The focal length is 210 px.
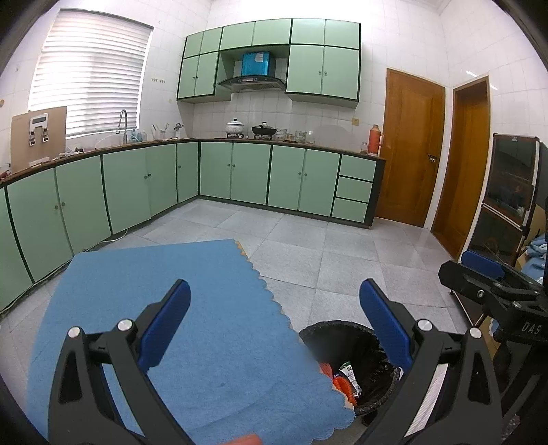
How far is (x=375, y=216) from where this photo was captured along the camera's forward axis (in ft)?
8.382

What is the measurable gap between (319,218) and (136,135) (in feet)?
7.559

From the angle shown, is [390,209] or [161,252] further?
[390,209]

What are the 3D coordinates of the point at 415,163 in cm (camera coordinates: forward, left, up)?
(220.7, -180.0, 79.1)

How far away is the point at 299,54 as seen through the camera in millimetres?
1744

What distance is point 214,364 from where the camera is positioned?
258 mm

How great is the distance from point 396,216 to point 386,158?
2.585ft

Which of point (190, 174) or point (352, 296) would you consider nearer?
point (352, 296)

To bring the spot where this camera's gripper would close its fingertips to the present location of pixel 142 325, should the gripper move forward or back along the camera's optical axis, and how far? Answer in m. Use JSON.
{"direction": "back", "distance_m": 0.064}

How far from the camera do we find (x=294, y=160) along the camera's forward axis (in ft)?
6.945

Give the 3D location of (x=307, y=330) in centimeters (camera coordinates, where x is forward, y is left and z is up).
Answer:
(58.4, -9.5, -32.5)

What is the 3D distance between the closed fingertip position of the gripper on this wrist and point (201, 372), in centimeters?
24.0

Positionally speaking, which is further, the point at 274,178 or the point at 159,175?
the point at 274,178

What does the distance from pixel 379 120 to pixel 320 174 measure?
1.149 meters

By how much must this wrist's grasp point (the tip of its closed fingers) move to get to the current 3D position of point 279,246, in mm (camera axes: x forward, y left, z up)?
(1537, -24, -134)

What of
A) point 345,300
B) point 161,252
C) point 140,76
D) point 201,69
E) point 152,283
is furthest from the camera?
point 201,69

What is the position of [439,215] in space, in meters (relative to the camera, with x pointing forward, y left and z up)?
(2.138, -2.134, 0.124)

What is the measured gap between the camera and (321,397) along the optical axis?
8.56 inches

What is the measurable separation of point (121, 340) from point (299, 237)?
1.809m

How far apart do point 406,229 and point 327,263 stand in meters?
1.498

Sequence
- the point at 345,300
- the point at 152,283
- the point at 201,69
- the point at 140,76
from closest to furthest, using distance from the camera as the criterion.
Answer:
the point at 152,283 < the point at 345,300 < the point at 140,76 < the point at 201,69

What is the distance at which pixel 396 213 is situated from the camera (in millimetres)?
2505

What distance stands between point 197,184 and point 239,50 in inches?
72.33

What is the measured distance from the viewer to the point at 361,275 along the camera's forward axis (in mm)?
1369

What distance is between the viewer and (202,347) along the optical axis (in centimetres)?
28.4

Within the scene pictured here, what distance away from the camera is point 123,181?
4.589 ft

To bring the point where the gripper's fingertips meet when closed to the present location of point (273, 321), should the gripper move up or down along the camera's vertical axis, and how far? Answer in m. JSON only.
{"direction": "down", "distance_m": 0.140}
